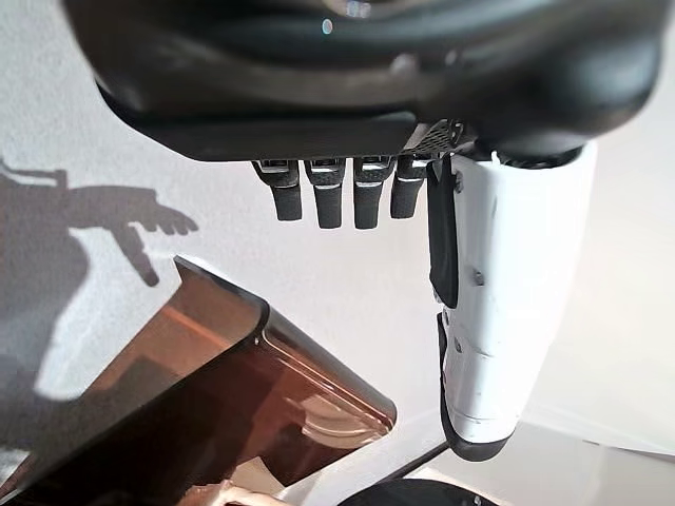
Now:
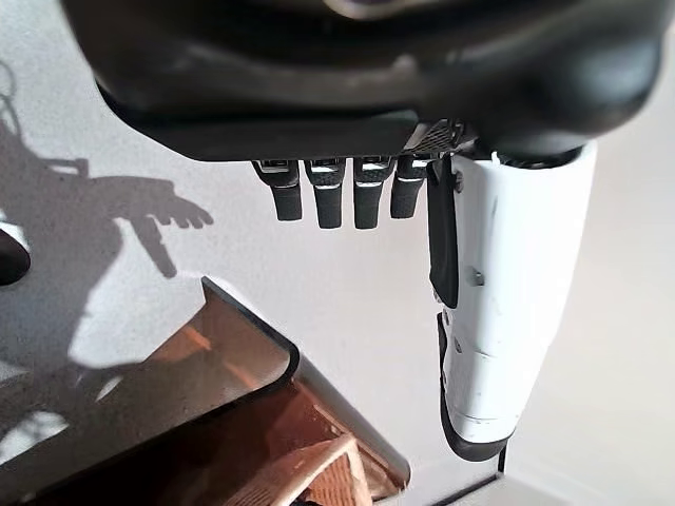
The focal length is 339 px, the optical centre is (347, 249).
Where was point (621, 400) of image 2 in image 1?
[598, 331]
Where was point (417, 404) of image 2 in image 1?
[407, 359]
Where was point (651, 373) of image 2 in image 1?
[623, 303]
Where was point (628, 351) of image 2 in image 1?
[600, 285]
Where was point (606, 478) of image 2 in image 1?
[590, 404]
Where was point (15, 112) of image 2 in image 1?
out of view
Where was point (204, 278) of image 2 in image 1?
[177, 258]
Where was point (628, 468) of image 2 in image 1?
[608, 393]
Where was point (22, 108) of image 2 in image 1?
out of view
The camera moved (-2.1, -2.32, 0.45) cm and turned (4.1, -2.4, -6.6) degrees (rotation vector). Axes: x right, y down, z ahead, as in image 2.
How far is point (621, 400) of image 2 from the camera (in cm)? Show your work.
Same point in image 1: (598, 331)
Lens distortion: small
Corrected for the turn = (598, 331) rotated by (-4.1, 2.4, 6.6) degrees = (614, 391)
Disparity in y = 391 − 400 = -9 px, too small to triangulate
Depth ≈ 101.6 cm
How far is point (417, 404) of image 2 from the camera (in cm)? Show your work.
Same point in image 1: (407, 359)
Lens distortion: small
Corrected for the turn = (407, 359) rotated by (-4.1, 2.4, 6.6) degrees = (409, 395)
Disparity in y = 395 − 404 = -9 px, too small to triangulate
Depth ≈ 100.8 cm
